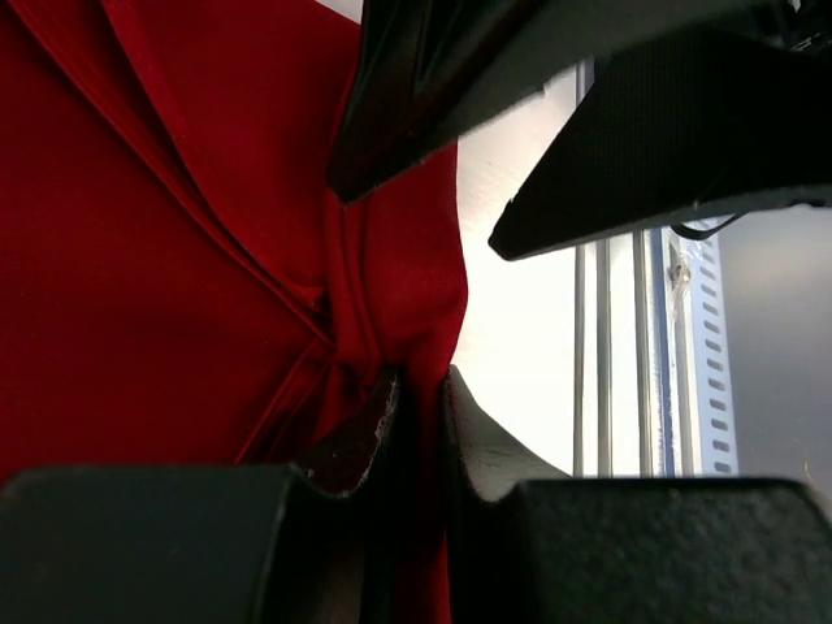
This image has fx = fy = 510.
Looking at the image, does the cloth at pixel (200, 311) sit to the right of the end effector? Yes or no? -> No.
